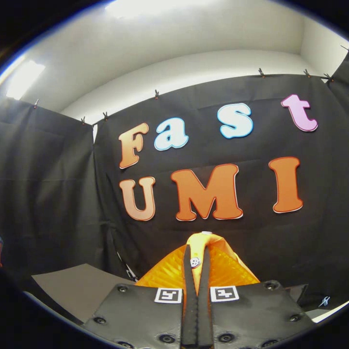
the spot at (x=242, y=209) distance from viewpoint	0.723 m
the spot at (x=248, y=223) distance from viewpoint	0.695 m
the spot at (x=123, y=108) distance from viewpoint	1.370 m
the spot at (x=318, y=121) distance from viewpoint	0.568 m
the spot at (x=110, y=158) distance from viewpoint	1.277 m
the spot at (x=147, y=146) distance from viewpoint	1.091 m
